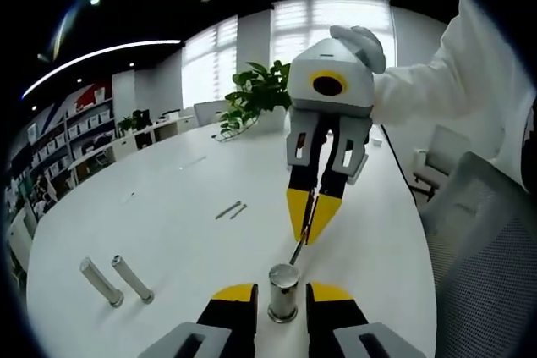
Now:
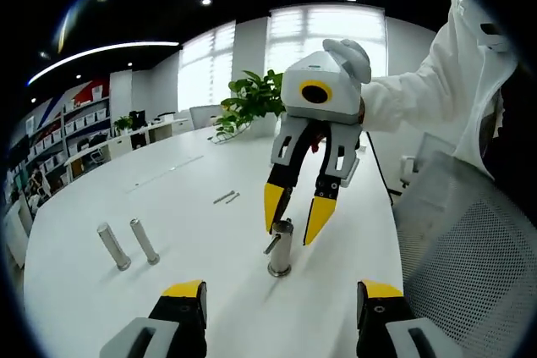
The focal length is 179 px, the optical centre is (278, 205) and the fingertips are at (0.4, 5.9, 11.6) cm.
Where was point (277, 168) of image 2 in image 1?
[297, 170]
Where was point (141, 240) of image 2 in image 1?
[129, 279]
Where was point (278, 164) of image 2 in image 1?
[297, 166]
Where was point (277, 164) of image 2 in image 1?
[296, 166]
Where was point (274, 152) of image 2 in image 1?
[290, 152]
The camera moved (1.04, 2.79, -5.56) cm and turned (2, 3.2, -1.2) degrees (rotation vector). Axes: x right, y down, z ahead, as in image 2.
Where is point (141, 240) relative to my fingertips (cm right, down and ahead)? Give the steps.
Same point in image 1: (129, 279)
Lens distortion: too large to triangulate
Depth by eye ≈ 16.0 cm
Right of the camera ≈ -15.9 cm
Down from the camera ≈ 4.0 cm
From the fingertips = (right, down, depth) − fingertips = (-15.9, 4.0, 16.0) − (0.4, 5.9, 11.6) = (-16.3, -1.9, 4.4) cm
Between the fingers? no
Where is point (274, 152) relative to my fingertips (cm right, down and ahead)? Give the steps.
Same point in image 1: (290, 152)
Lens distortion: small
Without the rotation = (290, 152) rotated by (-2, -3.2, 1.2) degrees = (281, 159)
Disparity in x = 281 − 274 = 7 px, too small to triangulate
Depth by eye ≈ 18.3 cm
Right of the camera = (x − centre x) × depth ÷ focal length = (274 − 278) × 18.3 ÷ 179 = -0.4 cm
Down from the camera = (y − centre y) × depth ÷ focal length = (152 − 205) × 18.3 ÷ 179 = -5.4 cm
From the fingertips = (right, down, depth) − fingertips = (-0.4, -5.4, 18.3) − (0.4, 5.9, 11.6) = (-0.8, -11.3, 6.7) cm
Between the fingers? no
